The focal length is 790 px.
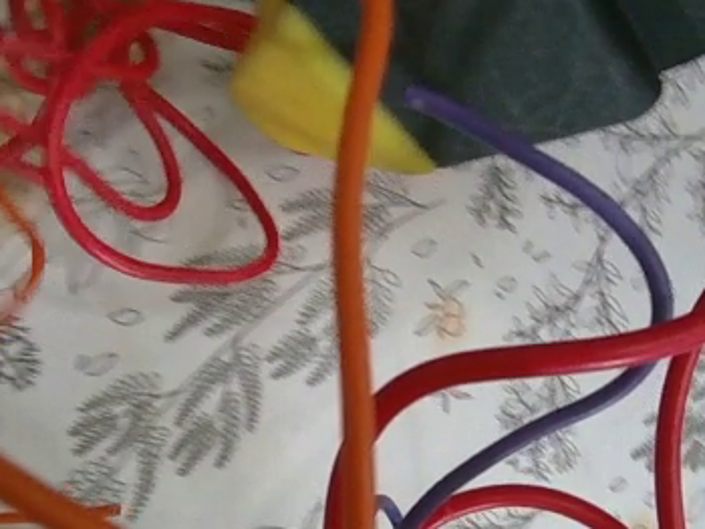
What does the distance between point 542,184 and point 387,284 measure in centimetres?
5.8

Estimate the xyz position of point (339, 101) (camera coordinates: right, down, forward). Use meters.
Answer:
(-0.002, -0.024, 0.121)

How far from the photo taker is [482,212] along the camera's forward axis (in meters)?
0.194

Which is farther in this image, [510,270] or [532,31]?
[510,270]

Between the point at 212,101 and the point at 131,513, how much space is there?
0.087 meters

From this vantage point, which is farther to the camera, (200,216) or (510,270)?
(510,270)

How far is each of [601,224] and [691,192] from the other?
0.131ft

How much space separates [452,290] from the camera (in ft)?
0.600

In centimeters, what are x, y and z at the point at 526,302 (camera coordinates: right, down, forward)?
(4.2, 0.9, 19.2)

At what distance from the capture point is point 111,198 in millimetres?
149

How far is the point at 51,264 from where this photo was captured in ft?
0.472

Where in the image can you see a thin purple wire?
(595, 194)

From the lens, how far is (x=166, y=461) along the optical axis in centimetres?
14.1

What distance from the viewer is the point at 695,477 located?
198mm

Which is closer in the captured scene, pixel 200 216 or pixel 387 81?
pixel 387 81

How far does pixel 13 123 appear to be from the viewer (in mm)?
141

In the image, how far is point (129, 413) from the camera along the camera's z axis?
14.1cm

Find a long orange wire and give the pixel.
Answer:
[353,264]

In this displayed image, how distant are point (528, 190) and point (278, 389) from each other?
0.088 meters
